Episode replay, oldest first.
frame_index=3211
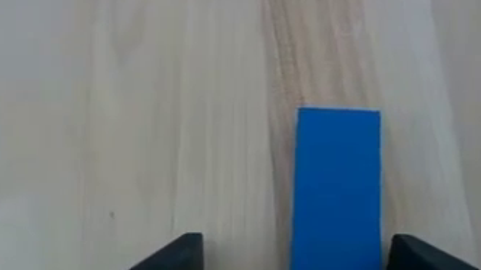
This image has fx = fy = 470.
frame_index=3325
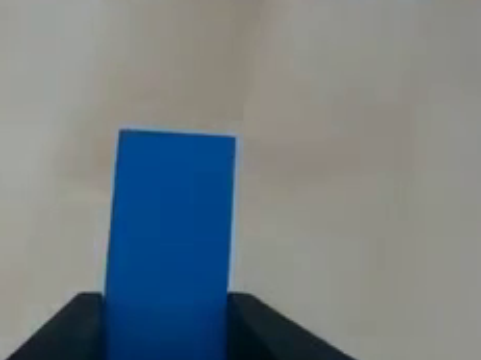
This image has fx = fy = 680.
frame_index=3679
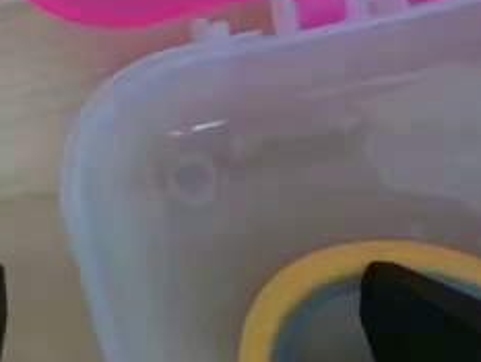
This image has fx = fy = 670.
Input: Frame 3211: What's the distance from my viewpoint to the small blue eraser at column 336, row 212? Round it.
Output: Approximately 4 in.
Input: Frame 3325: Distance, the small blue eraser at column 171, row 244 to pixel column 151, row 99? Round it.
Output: Around 4 in.
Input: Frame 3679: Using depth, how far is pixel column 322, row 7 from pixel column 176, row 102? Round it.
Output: Estimated: 1 in.
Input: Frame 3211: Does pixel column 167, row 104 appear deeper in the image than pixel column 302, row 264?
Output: Yes.
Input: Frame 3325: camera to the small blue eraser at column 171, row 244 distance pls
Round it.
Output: Maybe 4 in.
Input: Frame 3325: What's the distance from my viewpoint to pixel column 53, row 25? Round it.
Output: That's 8 in.
